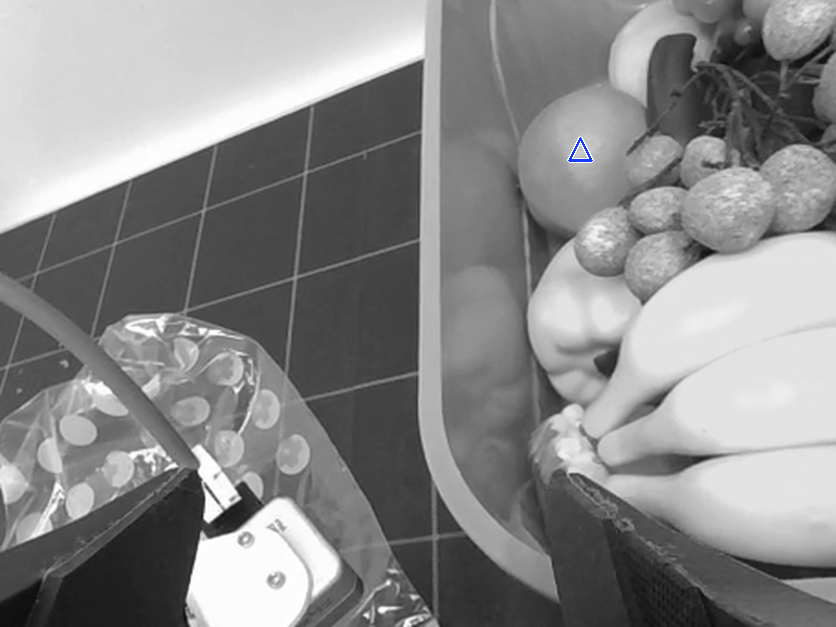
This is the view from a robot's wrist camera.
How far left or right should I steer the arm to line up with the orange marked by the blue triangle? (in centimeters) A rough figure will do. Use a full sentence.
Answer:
The left-right offset of the orange marked by the blue triangle with respect to the end effector is 10 centimeters right.
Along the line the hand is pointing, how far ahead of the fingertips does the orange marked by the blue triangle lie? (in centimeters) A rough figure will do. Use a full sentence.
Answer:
Projected onto the approach axis, the distance from the fingertips to the orange marked by the blue triangle comes to 24 centimeters.
